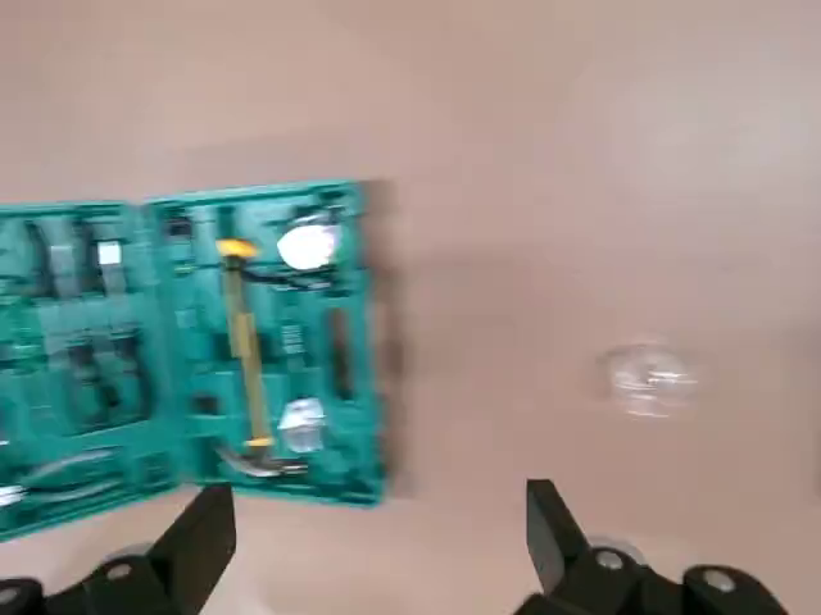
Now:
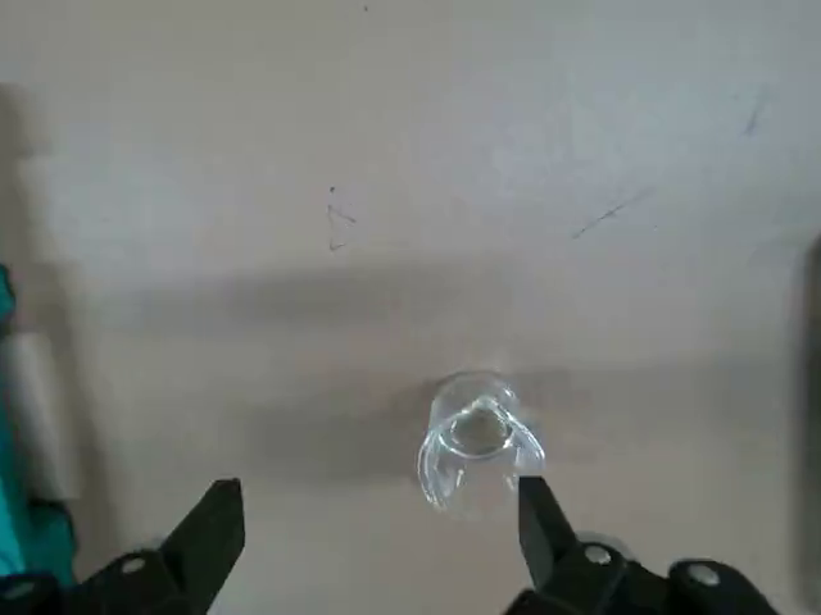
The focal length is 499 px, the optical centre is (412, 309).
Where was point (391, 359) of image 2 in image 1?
[576, 333]
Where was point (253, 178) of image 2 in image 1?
[514, 236]
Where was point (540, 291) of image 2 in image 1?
[662, 304]
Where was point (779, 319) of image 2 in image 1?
[797, 330]
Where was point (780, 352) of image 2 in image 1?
[797, 348]
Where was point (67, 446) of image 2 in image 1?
[390, 364]
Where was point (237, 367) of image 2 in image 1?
[491, 330]
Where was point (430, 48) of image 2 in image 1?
[617, 179]
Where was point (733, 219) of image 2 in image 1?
[774, 275]
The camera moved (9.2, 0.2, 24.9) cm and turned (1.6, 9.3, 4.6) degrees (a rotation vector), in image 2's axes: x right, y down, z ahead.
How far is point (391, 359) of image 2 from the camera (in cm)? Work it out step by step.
In image 1: (576, 333)
Lens distortion: small
With the camera's turn undone = (576, 333) rotated by (-1.6, -9.3, -4.6) degrees = (492, 336)
Disparity in x = 492 - 391 = 101 px
Pixels from centre = 492 - 412 = 80 px
Depth = (focal length * move right - pixels from centre * move ahead) / disparity = (499 * 9.2 - 80 * 24.9) / 101 = (4590.8 - 1992) / 101 = 2598.8 / 101 = 25.7 cm
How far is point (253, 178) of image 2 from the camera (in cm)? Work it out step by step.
In image 1: (514, 236)
Lens distortion: small
With the camera's turn undone = (514, 236) rotated by (-1.6, -9.3, -4.6) degrees = (426, 247)
Disparity in x = 426 - 253 = 173 px
Pixels from centre = 426 - 412 = 14 px
Depth = (focal length * move right - pixels from centre * move ahead) / disparity = (499 * 9.2 - 14 * 24.9) / 173 = (4590.8 - 348.6) / 173 = 4242.2 / 173 = 24.5 cm
